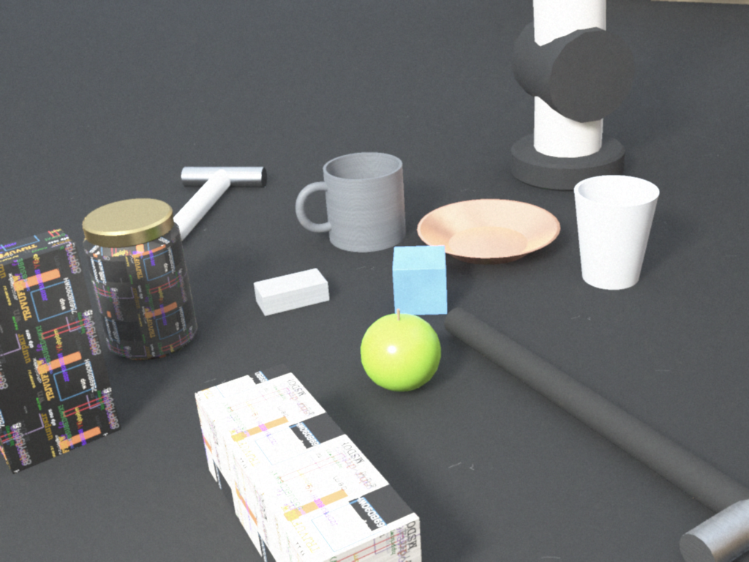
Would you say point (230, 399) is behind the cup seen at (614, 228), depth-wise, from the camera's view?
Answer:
No.
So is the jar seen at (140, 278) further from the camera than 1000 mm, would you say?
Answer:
No.
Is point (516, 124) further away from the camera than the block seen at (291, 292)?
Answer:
Yes.
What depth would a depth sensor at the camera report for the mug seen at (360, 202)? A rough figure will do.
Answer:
Roughly 940 mm.
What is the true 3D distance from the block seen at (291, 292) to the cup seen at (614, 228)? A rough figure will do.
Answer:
approx 312 mm
